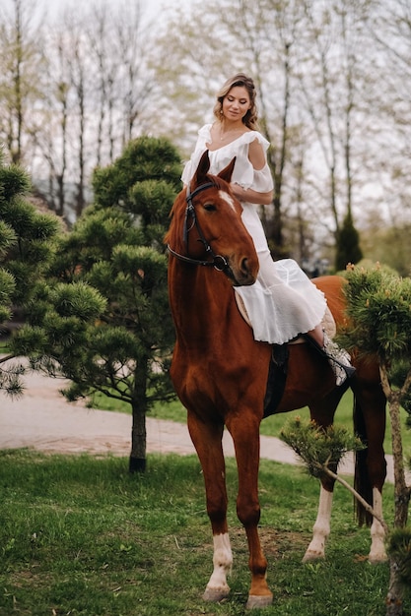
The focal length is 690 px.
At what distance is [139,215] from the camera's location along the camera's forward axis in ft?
22.9

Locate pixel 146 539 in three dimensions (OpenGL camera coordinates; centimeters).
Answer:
(-42, -166, -489)

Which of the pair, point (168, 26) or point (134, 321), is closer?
point (134, 321)

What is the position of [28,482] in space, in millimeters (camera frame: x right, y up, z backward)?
(-1699, -1675, -6570)

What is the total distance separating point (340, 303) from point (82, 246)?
9.02ft

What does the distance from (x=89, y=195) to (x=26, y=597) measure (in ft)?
93.7

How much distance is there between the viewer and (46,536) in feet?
15.2

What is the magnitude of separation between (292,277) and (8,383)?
246 centimetres

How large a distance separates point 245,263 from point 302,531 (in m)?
3.12

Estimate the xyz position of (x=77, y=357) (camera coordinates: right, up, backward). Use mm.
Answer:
(-1043, -405, -5586)

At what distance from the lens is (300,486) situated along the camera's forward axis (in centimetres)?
735

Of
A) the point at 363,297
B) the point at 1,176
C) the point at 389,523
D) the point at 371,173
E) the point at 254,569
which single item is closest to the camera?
the point at 363,297

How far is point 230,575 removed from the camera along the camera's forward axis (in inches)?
162

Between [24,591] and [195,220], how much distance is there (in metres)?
2.24

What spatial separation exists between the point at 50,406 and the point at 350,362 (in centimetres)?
822

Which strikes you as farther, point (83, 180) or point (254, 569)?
point (83, 180)

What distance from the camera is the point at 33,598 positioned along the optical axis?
3.71 metres

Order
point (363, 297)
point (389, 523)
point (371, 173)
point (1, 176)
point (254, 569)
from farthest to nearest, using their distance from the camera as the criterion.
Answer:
point (371, 173)
point (389, 523)
point (1, 176)
point (254, 569)
point (363, 297)

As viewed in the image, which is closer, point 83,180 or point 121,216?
point 121,216

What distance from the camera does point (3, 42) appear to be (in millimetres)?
21562

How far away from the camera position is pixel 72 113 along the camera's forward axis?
26.5 metres

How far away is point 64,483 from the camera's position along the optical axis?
6.60 m

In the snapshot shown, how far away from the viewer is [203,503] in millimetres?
6258
